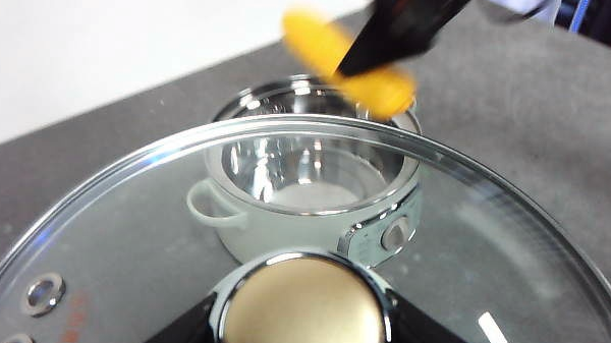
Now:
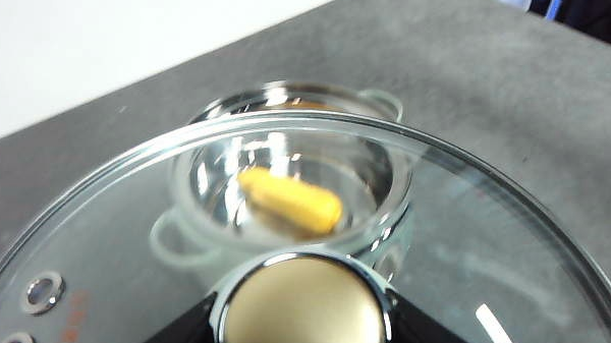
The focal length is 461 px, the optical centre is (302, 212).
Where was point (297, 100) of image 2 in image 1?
[320, 92]
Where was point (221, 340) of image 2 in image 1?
moved
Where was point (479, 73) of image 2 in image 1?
[496, 78]
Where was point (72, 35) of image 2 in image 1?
[120, 33]
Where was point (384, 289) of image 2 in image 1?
on the gripper
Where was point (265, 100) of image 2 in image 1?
[291, 90]
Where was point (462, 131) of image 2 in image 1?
[477, 130]
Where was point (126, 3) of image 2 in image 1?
[169, 6]
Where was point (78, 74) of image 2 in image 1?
[123, 69]
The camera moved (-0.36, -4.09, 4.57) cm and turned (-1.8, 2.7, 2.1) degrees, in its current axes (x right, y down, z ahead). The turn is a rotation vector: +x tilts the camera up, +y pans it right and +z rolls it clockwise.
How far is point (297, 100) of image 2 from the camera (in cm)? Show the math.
Match in image 1: (320, 92)
Lens distortion: small
With the camera's turn undone = (320, 92) rotated by (1.8, -2.7, -2.1) degrees = (294, 76)
Disparity in y = 76 - 100 = -24 px
Pixels from centre = 76 - 212 = -136 px
Depth = (focal length * move down - pixels from centre * move ahead) / disparity = (461 * (-4.09) - (-136) * 4.57) / (-24) = (-1885.49 - (-621.52)) / (-24) = -1263.97 / (-24) = 52.7 cm
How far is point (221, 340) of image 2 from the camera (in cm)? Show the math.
Match in image 1: it moved, so can't triangulate
Depth ≈ 10.2 cm
